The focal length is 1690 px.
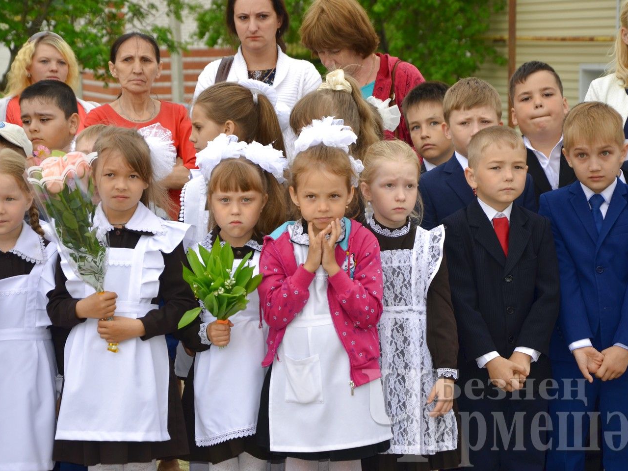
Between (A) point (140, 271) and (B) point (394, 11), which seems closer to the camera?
(A) point (140, 271)

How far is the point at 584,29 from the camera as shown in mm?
27998

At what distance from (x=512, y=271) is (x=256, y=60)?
318 cm

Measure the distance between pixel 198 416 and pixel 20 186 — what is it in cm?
147

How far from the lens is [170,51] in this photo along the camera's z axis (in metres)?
22.7

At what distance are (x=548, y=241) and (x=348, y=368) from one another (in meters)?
1.41

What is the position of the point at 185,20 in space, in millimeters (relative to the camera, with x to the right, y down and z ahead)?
(-3282, -5504, 43158)

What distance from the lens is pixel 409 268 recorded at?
7965 millimetres

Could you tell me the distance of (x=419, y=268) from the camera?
7969mm

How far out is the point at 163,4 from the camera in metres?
40.8

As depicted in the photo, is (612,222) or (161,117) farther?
(161,117)

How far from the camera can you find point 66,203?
7.28 m

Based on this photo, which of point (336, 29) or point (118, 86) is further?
point (118, 86)

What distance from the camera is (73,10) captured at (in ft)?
64.9

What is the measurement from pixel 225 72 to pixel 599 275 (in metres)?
3.33

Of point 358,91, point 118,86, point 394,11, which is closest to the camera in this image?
point 358,91

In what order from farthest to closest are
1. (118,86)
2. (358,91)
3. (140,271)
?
(118,86)
(358,91)
(140,271)

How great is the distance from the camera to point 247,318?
7953 mm

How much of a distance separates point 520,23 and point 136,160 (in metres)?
23.2

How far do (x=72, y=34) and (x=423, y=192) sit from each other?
11.1 metres

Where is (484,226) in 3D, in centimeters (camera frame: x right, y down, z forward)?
(84, -4, 834)

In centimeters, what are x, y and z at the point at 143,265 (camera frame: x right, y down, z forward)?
(-79, 14, 786)

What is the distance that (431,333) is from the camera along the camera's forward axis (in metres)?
7.93
